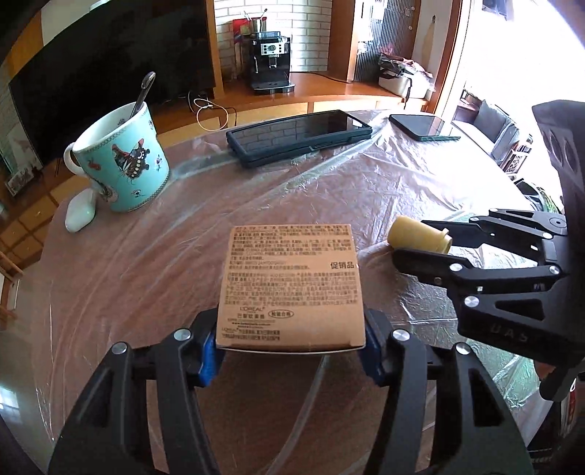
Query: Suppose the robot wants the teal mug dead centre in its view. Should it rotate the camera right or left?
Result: left
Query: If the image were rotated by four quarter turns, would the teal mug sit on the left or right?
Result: left
